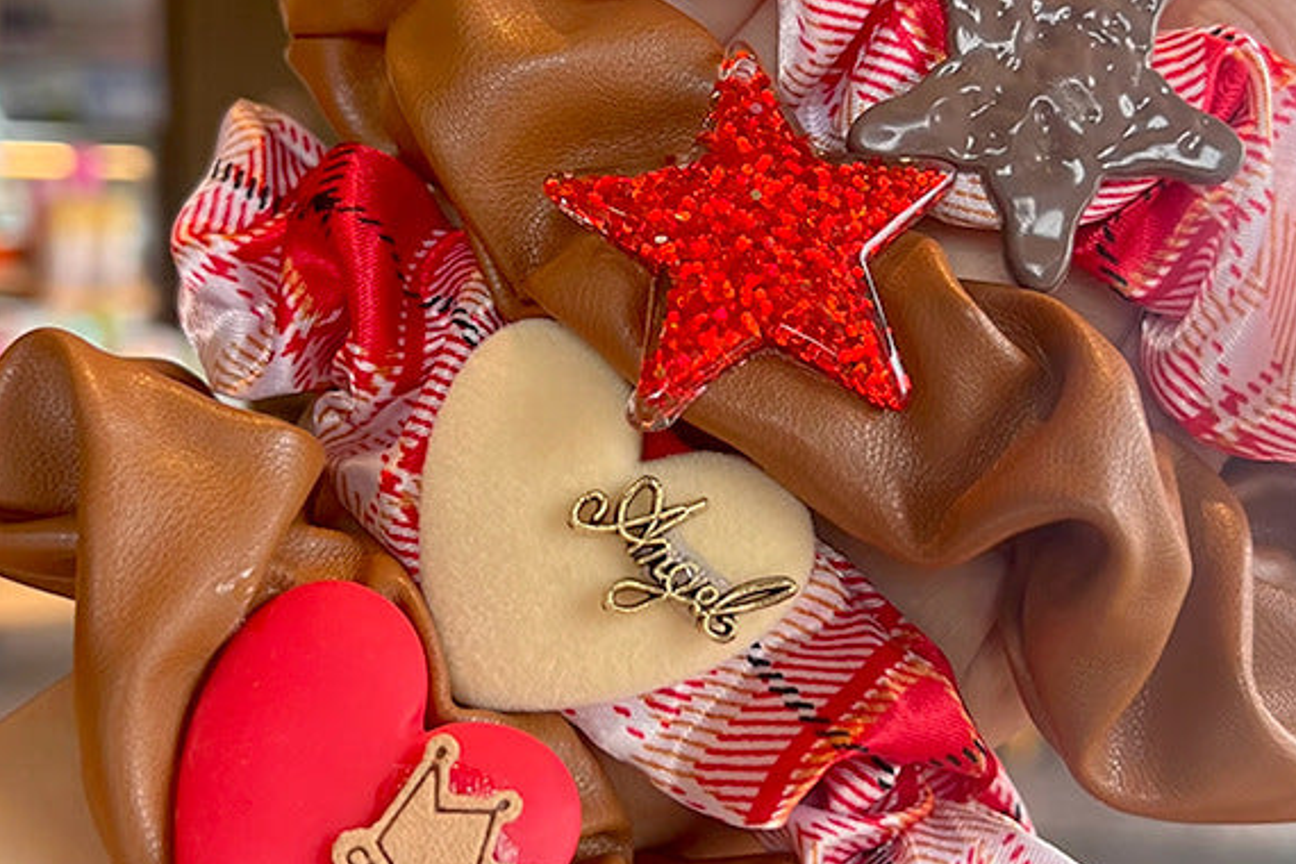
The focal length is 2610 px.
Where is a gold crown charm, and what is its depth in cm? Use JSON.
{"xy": [435, 858], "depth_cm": 23.0}
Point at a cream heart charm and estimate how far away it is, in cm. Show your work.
Pixel: (590, 535)
Endpoints: (430, 435), (749, 644)
Apparent size = sqrt((749 - 430)^2 + (644 - 435)^2) = 381 px
True size ≈ 3.6 cm
Distance = focal length * true size / apparent size = 2610 * 3.6 / 381 = 24.7 cm
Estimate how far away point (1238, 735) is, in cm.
24.0
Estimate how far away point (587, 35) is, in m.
0.25
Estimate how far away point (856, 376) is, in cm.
24.1
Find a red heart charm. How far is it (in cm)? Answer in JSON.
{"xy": [360, 790], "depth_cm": 23.2}
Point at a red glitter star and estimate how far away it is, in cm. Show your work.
Pixel: (758, 248)
Endpoints: (553, 180), (876, 294)
Apparent size = sqrt((876 - 553)^2 + (294 - 180)^2) = 343 px
True size ≈ 3.2 cm
Distance = focal length * true size / apparent size = 2610 * 3.2 / 343 = 24.3 cm
